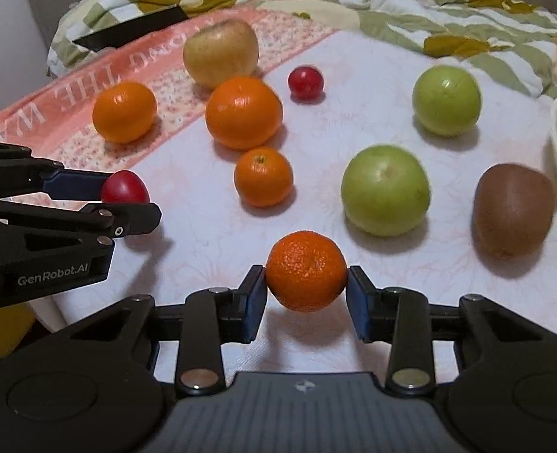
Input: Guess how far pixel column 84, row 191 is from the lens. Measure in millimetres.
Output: 197 mm.
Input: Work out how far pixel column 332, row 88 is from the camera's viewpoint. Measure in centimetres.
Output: 30.7 cm.
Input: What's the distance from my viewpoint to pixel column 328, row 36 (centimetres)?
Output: 37.3 cm.
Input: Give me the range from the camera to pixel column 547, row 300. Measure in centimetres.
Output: 16.5 cm.
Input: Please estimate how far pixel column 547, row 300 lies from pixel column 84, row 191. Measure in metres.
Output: 0.282 m.
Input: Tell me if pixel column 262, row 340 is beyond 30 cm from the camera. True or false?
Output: False.
